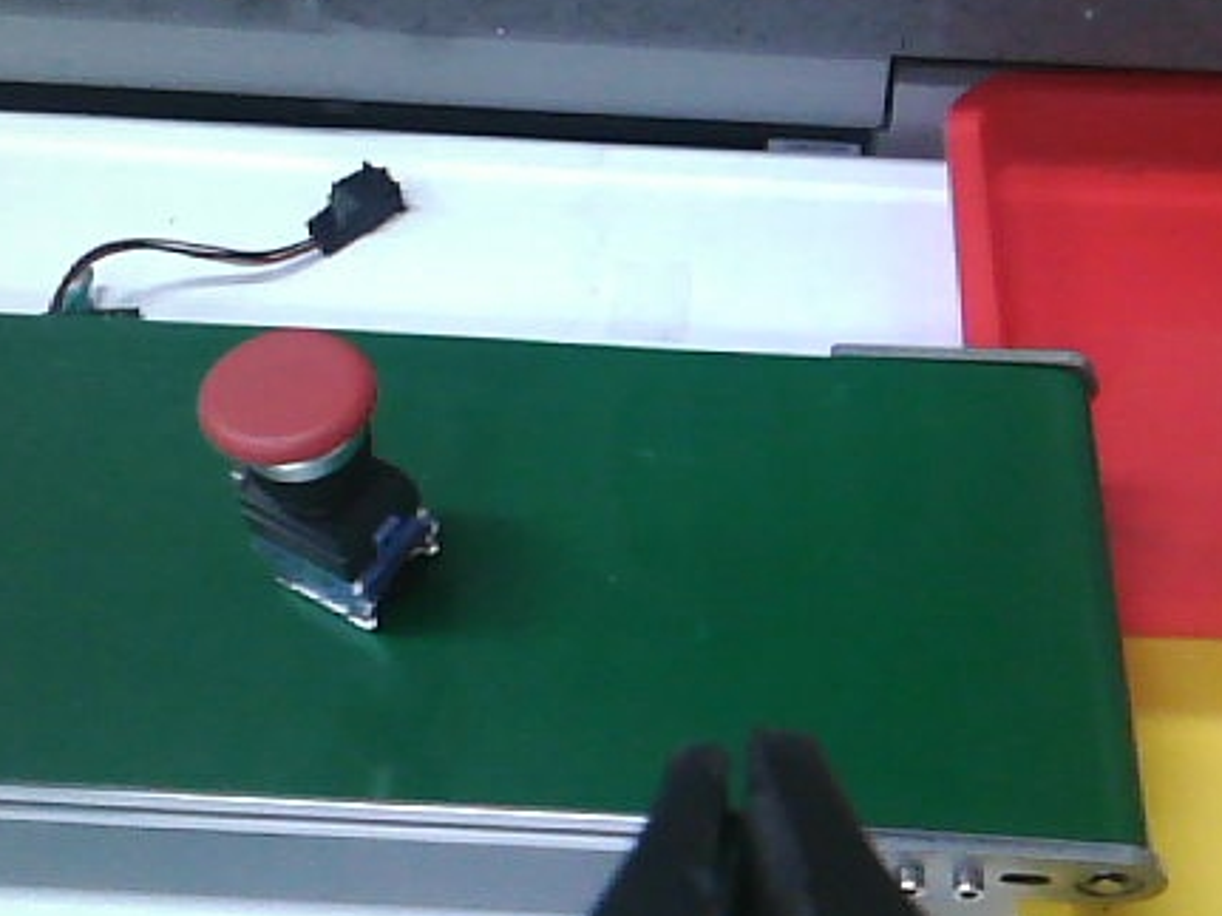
Q: Check whether the width of the round red domed button cap is under 0.7 in. Yes or no?
A: No
